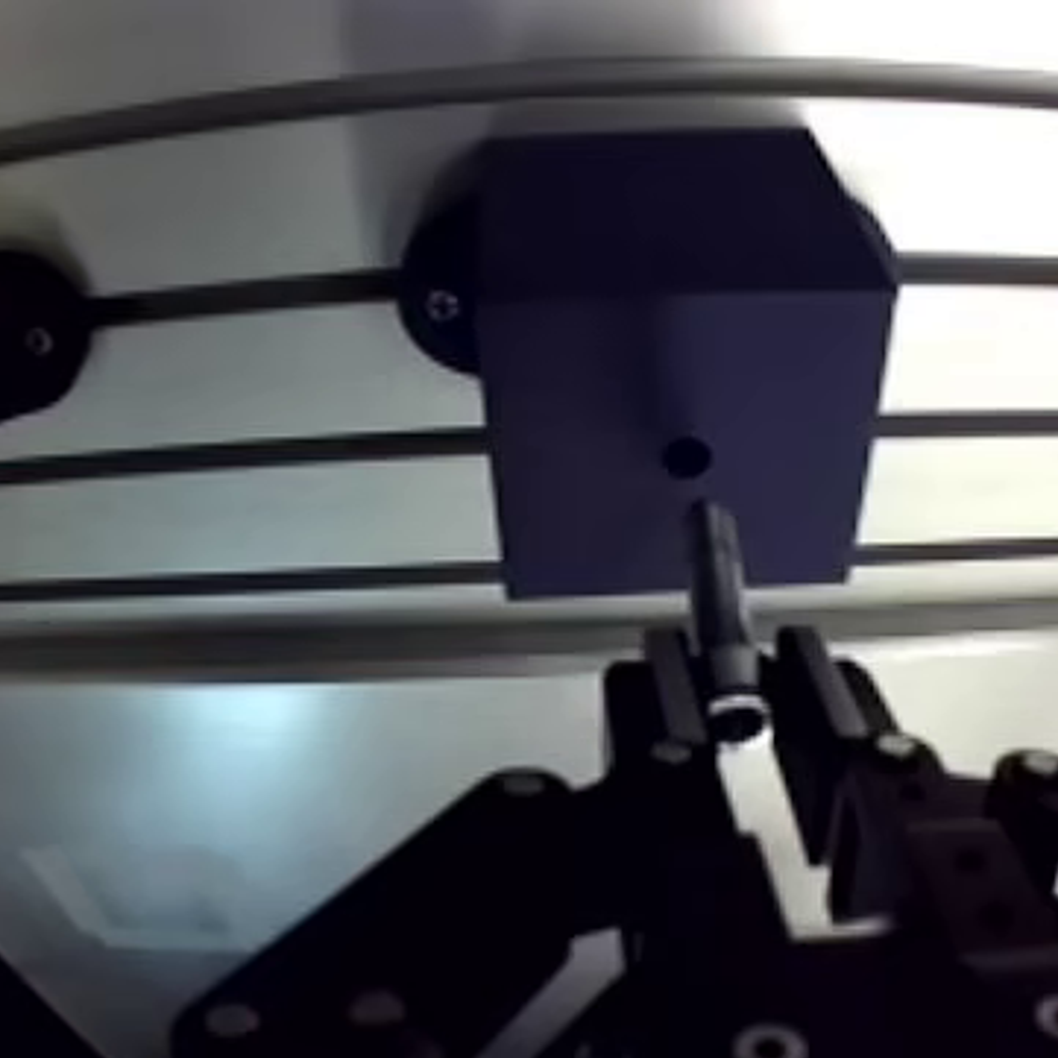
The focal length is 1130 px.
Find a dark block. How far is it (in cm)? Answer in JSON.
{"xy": [687, 262], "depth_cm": 19.5}
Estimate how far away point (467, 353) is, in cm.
26.1
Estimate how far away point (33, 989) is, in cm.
54.6
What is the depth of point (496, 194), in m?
0.216
